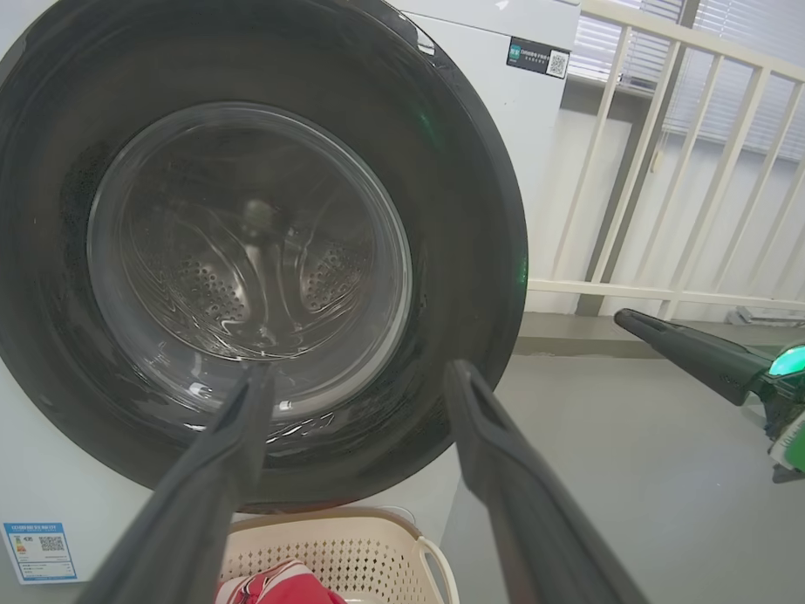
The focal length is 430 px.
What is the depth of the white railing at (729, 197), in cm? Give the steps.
Real size ~ 96.8 cm
Endpoints: (708, 302), (759, 53)
Apparent size = sqrt((759 - 708)**2 + (302 - 53)**2) = 254 px
Distance = focal length * real size / apparent size = 430 * 96.8 / 254 = 163.9 cm
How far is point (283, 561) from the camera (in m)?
0.591
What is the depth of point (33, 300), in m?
0.387
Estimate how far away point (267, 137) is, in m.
0.399
